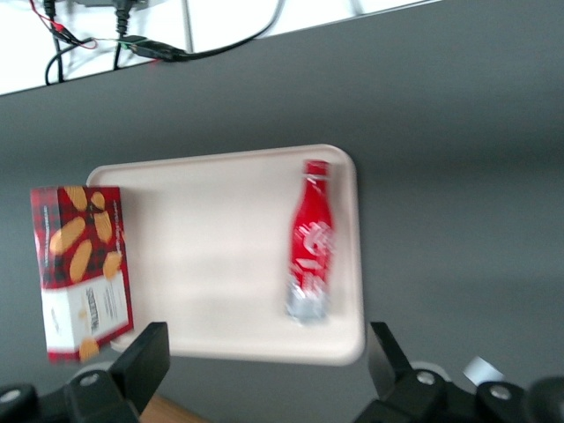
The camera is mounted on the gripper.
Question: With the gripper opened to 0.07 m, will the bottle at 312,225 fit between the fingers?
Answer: yep

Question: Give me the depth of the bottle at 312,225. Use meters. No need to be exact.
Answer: Approximately 0.39 m.

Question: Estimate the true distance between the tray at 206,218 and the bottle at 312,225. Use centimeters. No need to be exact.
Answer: Close to 16 cm.

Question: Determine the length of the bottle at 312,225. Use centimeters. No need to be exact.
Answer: That's around 19 cm.

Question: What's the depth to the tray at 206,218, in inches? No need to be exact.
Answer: Roughly 19 in from the viewpoint.

